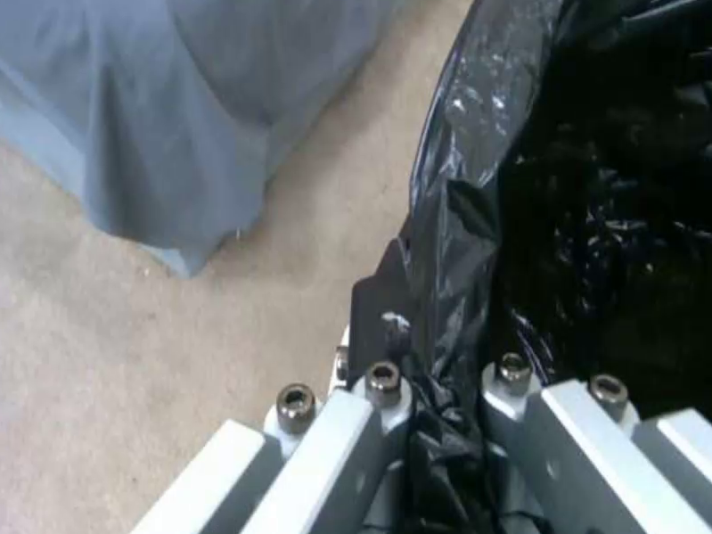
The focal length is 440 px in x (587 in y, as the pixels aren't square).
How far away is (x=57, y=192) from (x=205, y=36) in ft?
1.356

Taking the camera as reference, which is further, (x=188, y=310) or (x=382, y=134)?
(x=382, y=134)

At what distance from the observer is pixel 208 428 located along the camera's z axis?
480mm

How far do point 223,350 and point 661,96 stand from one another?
1.518ft

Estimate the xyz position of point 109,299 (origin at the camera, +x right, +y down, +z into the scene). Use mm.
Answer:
(-310, 31, 551)

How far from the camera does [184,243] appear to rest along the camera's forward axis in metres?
0.439

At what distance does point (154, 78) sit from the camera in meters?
0.342

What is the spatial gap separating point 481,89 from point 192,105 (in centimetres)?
30.3

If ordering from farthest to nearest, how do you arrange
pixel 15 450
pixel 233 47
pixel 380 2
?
pixel 380 2 > pixel 15 450 > pixel 233 47

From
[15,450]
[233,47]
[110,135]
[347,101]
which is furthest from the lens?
[347,101]

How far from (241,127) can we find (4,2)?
19.8 cm

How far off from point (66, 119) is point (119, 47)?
0.296ft

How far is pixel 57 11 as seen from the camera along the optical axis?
33.7cm

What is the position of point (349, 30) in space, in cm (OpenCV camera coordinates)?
(-0.8, -23.0, 56.6)

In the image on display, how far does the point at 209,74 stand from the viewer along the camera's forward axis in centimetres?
37.3

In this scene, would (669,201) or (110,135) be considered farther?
(110,135)

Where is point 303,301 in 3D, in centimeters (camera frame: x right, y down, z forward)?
(-6.6, 3.3, 55.5)

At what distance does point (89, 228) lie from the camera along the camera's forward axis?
0.602 m

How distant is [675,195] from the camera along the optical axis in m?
0.204

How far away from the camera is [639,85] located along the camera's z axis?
181mm

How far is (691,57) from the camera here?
0.172 m

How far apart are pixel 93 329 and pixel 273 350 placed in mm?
222

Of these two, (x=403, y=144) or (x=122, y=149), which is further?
(x=403, y=144)
